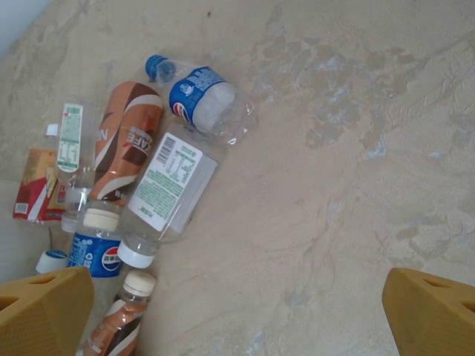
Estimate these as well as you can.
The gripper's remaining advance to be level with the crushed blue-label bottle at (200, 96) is 230 mm.
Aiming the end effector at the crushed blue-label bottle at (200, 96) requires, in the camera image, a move up.
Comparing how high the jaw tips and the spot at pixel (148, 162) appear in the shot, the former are lower.
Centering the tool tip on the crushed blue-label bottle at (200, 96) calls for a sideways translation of 39 mm to the left.
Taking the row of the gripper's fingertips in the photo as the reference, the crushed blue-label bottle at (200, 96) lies above it.
